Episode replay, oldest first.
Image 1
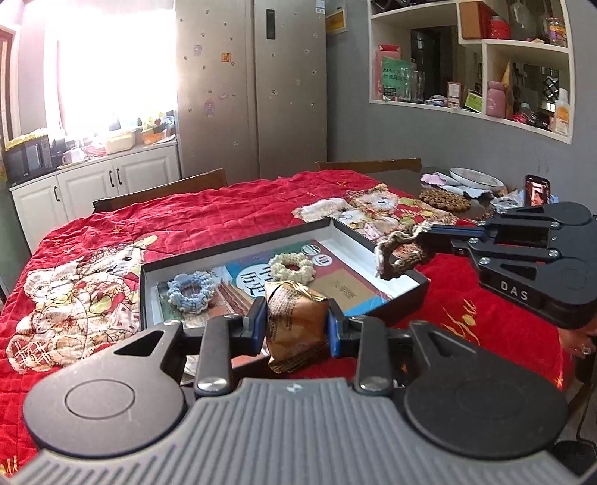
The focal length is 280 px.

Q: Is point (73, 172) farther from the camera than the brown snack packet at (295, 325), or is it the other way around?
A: point (73, 172)
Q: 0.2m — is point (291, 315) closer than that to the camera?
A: yes
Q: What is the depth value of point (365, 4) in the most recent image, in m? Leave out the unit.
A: 1.14
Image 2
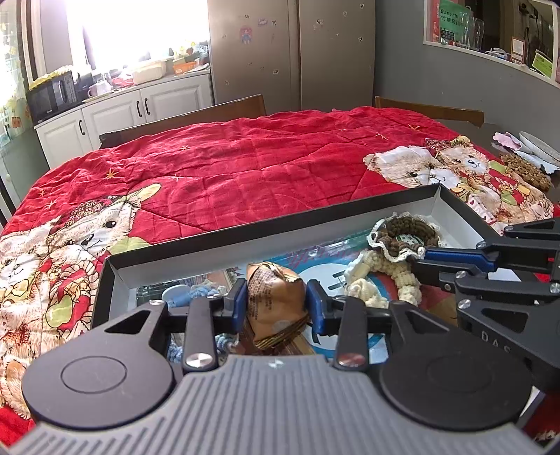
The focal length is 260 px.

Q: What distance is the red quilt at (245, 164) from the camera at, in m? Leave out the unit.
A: 0.35
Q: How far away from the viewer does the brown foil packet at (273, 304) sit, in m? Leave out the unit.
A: 0.13
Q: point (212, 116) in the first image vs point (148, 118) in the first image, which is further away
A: point (148, 118) in the first image
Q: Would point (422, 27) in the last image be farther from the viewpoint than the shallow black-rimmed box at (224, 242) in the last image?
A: yes
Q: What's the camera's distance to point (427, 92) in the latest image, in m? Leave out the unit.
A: 1.01
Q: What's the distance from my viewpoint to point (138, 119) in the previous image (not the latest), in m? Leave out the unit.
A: 1.77
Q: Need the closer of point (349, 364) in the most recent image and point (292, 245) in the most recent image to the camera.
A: point (349, 364) in the most recent image
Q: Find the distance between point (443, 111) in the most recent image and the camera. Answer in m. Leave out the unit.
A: 0.69
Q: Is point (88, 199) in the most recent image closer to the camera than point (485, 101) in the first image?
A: yes
